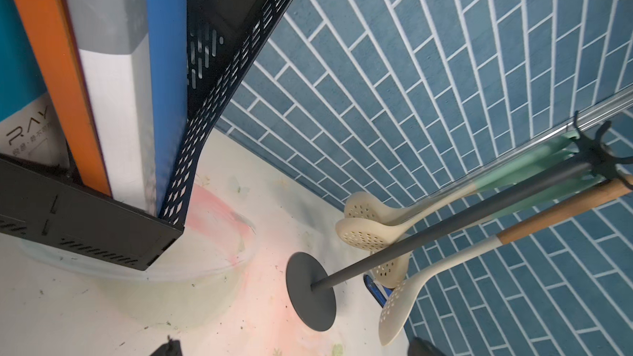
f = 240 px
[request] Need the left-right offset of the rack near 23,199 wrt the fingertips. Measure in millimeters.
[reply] left: 190
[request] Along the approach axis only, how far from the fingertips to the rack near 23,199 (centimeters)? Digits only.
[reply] 9
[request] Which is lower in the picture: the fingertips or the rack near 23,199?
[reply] the fingertips
